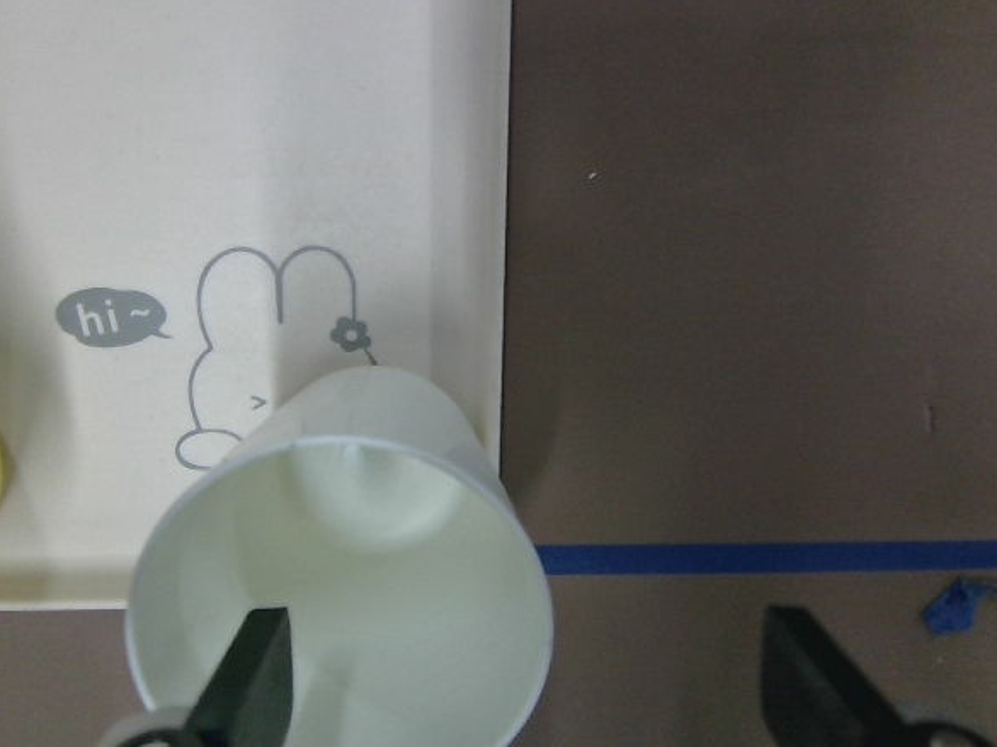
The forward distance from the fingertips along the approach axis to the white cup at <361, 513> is 2.6 in.
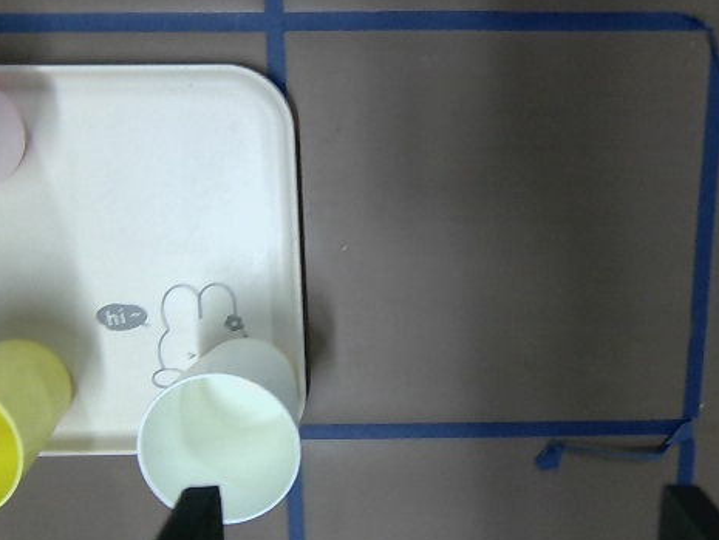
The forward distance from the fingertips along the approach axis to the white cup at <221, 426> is 9.9 in.
